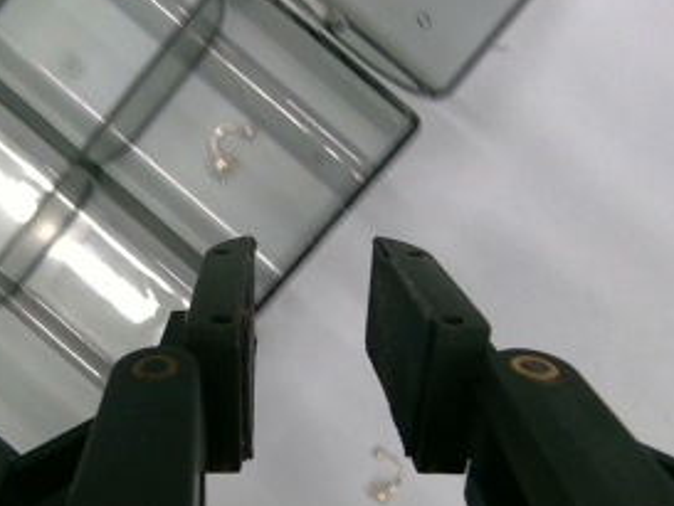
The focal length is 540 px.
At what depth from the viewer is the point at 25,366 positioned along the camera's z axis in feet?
0.514

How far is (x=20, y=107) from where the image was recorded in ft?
0.496

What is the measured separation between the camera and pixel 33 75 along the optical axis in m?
0.151

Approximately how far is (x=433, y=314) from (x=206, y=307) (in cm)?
3.3

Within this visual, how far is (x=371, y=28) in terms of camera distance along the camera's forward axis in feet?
0.517

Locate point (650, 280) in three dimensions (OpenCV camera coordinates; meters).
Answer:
(0.090, 0.008, 0.168)

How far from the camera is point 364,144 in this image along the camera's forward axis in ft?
0.524

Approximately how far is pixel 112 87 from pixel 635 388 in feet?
0.588

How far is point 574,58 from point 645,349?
0.087 metres

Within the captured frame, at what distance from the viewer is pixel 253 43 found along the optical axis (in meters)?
0.155

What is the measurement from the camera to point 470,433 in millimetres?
79

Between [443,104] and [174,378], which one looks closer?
[174,378]

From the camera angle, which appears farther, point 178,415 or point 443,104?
point 443,104

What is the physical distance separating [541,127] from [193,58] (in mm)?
103

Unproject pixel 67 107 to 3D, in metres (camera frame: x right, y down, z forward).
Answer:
(-0.081, -0.044, 0.152)

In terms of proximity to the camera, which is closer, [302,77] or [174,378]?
[174,378]

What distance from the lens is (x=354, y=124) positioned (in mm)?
159

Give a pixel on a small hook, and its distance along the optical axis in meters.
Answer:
(386, 492), 0.168 meters
